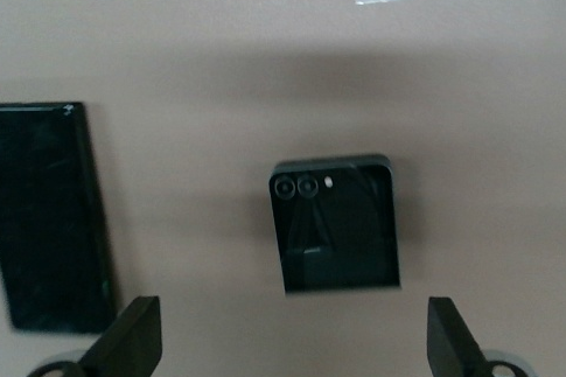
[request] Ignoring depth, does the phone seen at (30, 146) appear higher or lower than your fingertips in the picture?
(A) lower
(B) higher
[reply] B
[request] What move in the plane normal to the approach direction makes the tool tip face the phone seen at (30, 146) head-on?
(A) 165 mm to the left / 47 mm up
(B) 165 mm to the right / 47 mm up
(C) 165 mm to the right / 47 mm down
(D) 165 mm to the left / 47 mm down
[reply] A
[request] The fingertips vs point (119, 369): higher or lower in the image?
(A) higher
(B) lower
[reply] A
